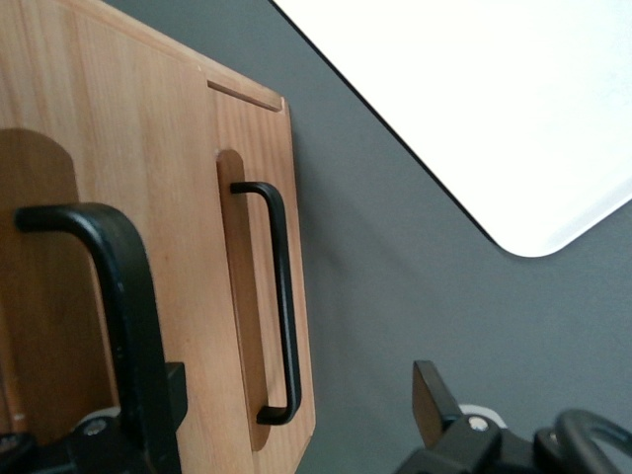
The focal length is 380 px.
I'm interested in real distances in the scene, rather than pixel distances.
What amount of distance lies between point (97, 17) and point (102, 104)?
0.035m

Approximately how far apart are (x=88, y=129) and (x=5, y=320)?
74 millimetres

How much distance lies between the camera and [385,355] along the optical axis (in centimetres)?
37.6

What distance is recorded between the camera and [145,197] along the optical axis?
0.172 metres

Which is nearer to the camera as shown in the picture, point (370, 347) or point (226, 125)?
point (226, 125)

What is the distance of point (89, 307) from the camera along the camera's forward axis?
0.139 meters

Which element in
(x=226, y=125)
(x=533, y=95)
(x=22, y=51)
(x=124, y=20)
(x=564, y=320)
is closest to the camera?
(x=22, y=51)

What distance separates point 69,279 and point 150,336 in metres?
0.047

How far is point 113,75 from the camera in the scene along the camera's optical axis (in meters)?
0.158

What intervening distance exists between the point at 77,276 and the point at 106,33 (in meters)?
0.101

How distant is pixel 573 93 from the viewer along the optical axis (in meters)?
0.292

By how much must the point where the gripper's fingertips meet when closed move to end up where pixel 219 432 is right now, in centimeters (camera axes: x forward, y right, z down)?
(6.5, -4.9, 6.0)

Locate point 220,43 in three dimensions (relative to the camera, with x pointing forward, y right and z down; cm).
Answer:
(37.0, -9.8, -19.0)

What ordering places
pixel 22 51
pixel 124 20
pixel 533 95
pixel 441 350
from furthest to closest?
pixel 441 350
pixel 533 95
pixel 124 20
pixel 22 51

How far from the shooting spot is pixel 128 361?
103 mm

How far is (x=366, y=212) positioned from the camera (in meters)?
0.359

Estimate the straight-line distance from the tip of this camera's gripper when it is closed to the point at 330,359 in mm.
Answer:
253

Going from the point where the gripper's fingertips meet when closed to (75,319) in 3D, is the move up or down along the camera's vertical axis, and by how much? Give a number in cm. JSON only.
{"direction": "up", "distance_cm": 2.4}

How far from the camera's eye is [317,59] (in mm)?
348

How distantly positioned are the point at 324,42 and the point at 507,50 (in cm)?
15.2

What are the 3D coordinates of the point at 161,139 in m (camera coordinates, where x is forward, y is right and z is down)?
(0.185, -0.078, -0.048)

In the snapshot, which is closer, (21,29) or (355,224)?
(21,29)

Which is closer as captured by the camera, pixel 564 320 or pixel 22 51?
pixel 22 51

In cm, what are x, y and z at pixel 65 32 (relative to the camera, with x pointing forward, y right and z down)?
(13.8, -9.3, -7.5)

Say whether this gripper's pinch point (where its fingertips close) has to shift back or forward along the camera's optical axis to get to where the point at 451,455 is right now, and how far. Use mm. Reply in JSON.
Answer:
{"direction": "back", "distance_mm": 71}

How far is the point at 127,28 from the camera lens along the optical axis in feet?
0.554

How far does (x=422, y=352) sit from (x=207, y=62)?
305 millimetres
